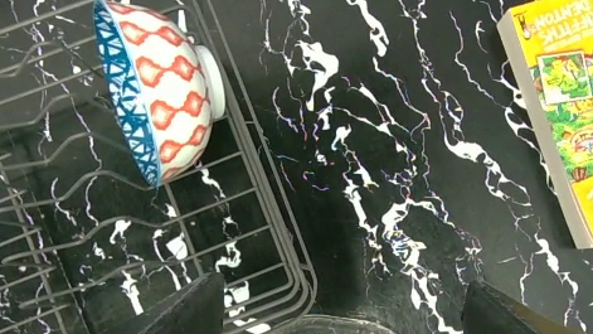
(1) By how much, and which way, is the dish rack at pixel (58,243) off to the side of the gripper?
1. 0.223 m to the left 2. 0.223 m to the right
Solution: 1.
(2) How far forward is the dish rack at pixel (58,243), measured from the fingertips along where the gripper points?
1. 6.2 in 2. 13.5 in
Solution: 1.
